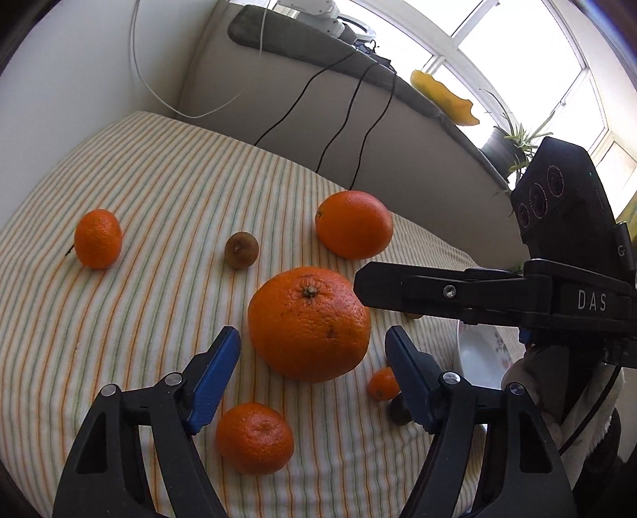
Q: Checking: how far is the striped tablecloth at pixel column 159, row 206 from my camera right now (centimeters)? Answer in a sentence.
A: The camera sees the striped tablecloth at pixel column 159, row 206 at a depth of 16.2 cm.
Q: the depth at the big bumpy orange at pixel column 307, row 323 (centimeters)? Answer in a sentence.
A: From the viewpoint of this photo, the big bumpy orange at pixel column 307, row 323 is 11.5 cm away.
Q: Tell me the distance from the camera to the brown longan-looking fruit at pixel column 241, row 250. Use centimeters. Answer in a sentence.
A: The camera is separated from the brown longan-looking fruit at pixel column 241, row 250 by 15.9 cm.
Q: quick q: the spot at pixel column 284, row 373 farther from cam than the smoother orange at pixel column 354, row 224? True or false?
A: false
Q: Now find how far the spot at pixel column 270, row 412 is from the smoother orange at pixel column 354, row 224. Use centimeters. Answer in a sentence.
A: The straight-line distance between the smoother orange at pixel column 354, row 224 and the spot at pixel column 270, row 412 is 15.5 cm.
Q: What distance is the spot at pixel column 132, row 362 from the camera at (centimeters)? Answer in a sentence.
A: From the lens, the spot at pixel column 132, row 362 is about 9.6 cm away.
